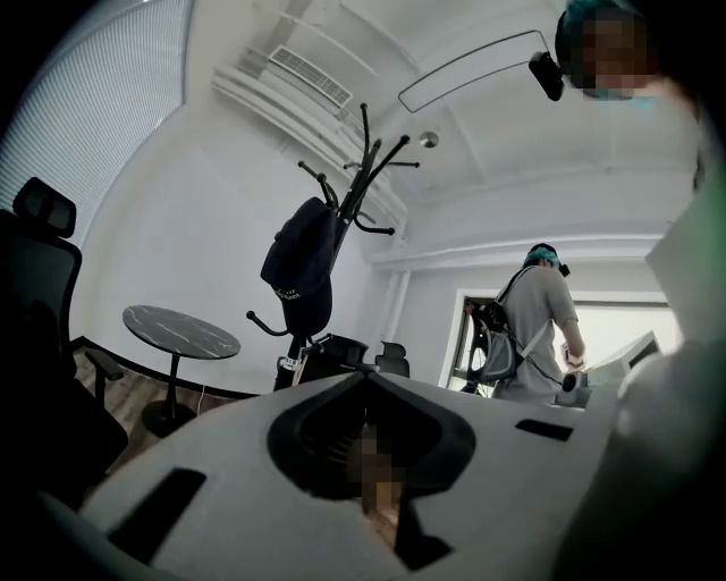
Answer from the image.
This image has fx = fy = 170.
**Question:** how far away is the black cap at x=298, y=264 from the camera in this shot
[A] 6.1 in
[B] 11.0 in
[C] 3.4 in
**Answer:** B

**Question:** How wide does the black cap at x=298, y=264 measure?
[A] 3.1 in
[B] 4.6 in
**Answer:** B

